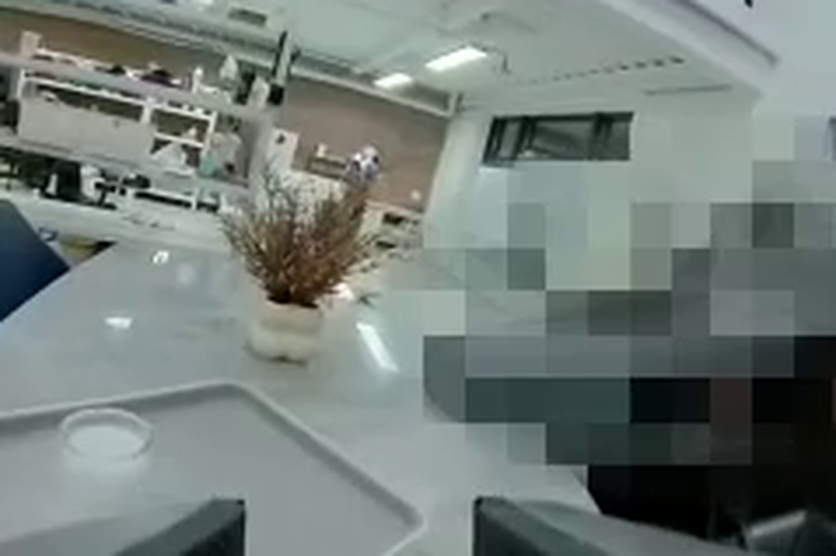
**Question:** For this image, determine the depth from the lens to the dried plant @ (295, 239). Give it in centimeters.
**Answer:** It's about 63.4 centimeters away.

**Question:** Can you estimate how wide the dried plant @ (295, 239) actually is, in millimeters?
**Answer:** Approximately 168 millimeters.

